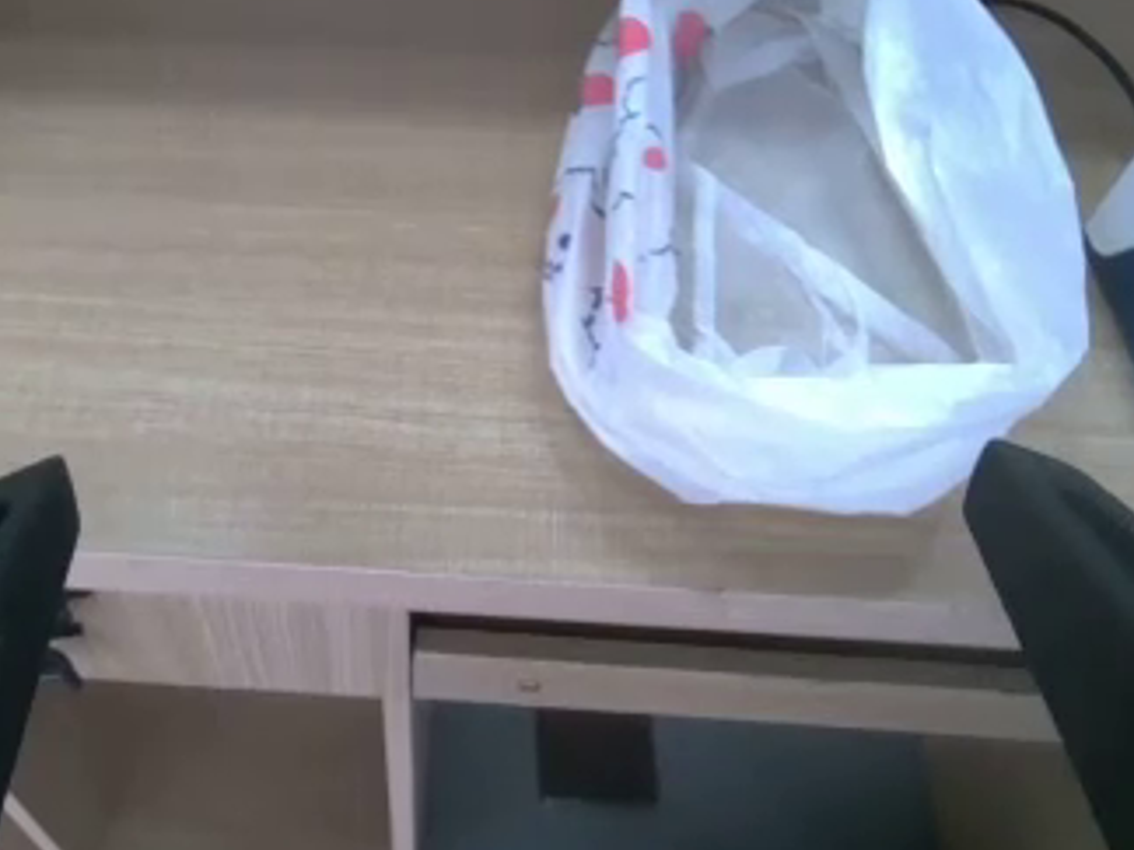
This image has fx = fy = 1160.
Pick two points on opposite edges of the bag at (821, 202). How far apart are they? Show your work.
True size ≈ 19.8 cm
Endpoints: (558, 202), (1076, 202)
Size in the image = 1076 - 558 = 518 px
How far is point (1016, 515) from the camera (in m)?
0.12
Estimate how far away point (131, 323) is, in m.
0.48
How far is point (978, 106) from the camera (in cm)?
46.9
